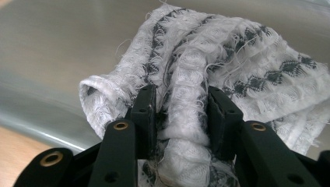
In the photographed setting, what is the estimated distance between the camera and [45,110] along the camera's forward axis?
0.108 metres

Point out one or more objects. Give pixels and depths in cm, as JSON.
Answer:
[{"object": "cloth", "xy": [241, 59], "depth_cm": 11.8}]

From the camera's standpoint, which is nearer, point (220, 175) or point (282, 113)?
point (220, 175)

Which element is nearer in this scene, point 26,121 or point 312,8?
point 26,121

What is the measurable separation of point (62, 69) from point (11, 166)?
68mm

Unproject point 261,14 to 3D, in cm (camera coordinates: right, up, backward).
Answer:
(10.8, 8.8, -18.6)

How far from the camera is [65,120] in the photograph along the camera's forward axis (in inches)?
4.17

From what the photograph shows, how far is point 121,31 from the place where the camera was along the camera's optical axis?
0.152 meters

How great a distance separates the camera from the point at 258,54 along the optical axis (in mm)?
117

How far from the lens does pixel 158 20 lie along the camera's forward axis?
5.26 inches

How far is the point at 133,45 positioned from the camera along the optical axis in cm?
12.2

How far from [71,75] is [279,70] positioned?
0.485 feet

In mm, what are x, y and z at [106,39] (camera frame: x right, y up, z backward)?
(-50, 47, -145)

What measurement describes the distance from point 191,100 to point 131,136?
0.040 metres

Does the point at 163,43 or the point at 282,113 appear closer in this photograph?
the point at 282,113

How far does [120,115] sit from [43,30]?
117mm

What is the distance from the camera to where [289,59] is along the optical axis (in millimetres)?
116

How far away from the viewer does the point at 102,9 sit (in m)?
0.167
